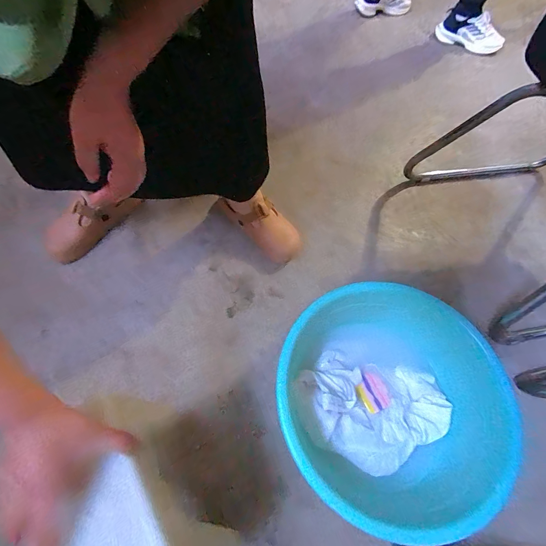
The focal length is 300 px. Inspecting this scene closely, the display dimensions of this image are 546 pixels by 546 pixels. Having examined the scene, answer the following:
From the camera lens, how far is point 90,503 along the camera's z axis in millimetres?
321

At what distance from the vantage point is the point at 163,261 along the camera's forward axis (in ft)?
2.400

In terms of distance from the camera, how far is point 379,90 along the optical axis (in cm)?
116.5

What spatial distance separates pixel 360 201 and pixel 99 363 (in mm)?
732

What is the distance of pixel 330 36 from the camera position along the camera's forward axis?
1.219m

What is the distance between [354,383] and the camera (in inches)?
22.93

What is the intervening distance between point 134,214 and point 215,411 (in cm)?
51.1

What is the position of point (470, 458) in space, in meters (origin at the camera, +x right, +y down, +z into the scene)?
(0.316, 0.297, 0.484)

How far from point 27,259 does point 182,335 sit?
36.6 cm

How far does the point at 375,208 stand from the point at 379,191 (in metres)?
0.068

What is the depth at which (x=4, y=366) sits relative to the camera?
29.0cm

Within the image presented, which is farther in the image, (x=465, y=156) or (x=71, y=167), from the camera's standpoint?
(x=465, y=156)

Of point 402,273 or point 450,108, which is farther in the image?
point 450,108

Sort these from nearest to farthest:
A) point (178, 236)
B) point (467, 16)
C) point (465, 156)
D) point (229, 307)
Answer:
point (229, 307)
point (178, 236)
point (465, 156)
point (467, 16)

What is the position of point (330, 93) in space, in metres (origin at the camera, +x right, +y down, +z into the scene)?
(0.205, -0.639, 1.082)

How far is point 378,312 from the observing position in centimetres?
58.2

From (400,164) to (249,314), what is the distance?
0.635 metres

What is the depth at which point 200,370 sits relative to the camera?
2.019 ft

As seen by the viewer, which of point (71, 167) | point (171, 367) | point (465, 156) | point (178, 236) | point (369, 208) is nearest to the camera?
point (71, 167)

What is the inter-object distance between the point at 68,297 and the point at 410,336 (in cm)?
71.4

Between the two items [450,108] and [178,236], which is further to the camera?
[450,108]

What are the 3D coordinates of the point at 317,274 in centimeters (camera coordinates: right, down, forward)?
(11.0, 0.3, 74.4)

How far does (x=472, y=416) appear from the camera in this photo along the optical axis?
51.8cm
